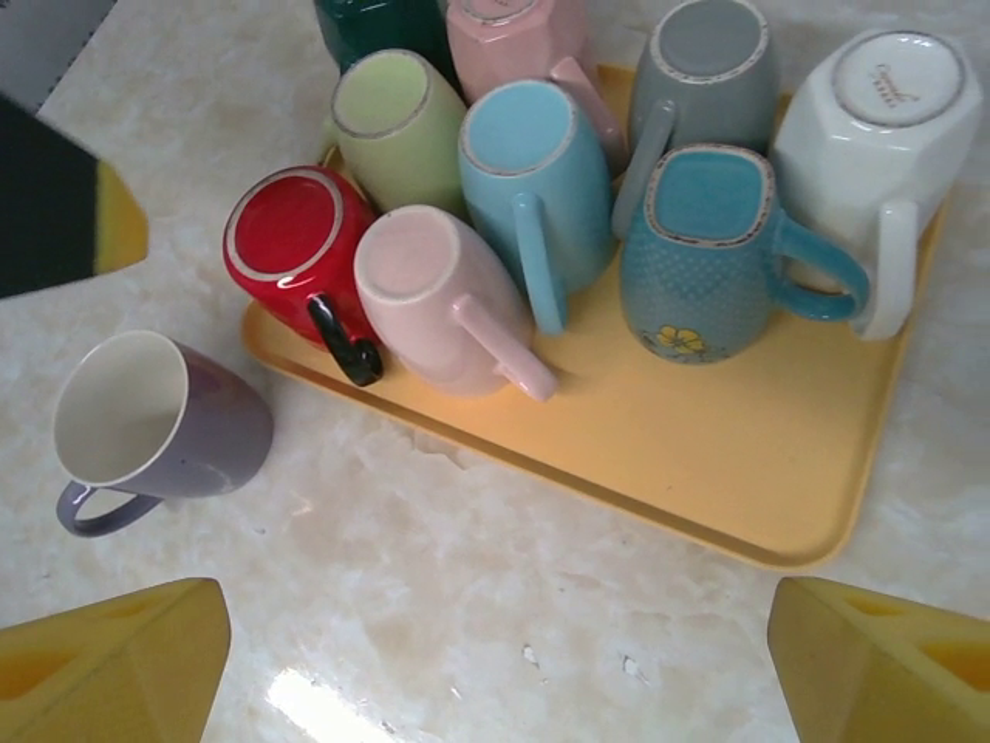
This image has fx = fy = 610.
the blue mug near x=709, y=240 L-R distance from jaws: Right by 8.7 cm.
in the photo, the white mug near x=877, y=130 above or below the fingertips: Above.
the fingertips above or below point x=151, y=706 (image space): Above.
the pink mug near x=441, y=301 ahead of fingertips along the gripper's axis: 19.4 cm.
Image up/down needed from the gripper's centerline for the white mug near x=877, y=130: Up.
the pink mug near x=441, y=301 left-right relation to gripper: Left.
